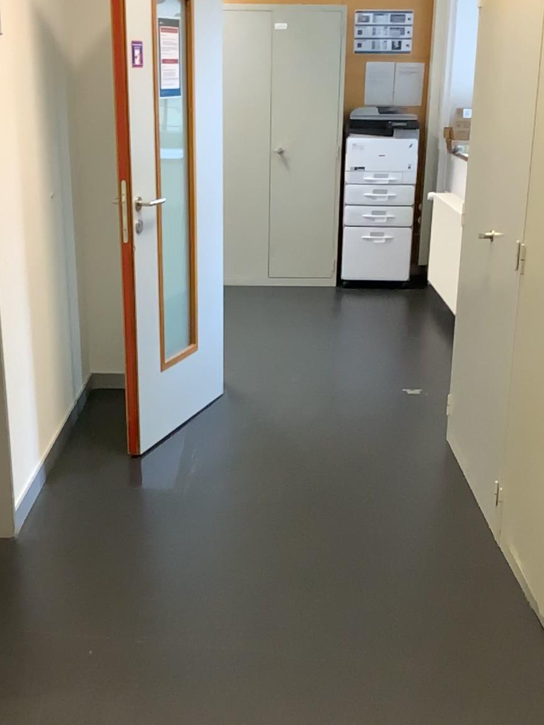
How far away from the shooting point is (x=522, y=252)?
10.1 ft

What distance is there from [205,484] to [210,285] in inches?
48.6

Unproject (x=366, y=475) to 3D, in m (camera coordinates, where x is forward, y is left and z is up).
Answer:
(3.86, -0.36, -0.43)

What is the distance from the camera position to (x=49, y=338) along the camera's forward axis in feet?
13.7

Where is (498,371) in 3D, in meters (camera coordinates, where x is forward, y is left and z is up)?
(3.36, -0.75, -0.03)

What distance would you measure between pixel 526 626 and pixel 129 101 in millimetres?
2358

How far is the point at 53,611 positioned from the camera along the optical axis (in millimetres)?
2860

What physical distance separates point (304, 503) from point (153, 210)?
1.32 meters

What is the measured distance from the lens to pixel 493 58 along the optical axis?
3.39m

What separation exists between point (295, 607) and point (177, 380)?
1.69m

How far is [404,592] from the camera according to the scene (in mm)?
2985

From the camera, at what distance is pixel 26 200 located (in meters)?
3.68

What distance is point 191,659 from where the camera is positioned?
264 centimetres

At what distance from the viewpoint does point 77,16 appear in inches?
166

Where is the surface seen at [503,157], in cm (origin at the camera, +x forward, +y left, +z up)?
(336, -76, 67)

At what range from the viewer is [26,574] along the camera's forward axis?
3.07 meters
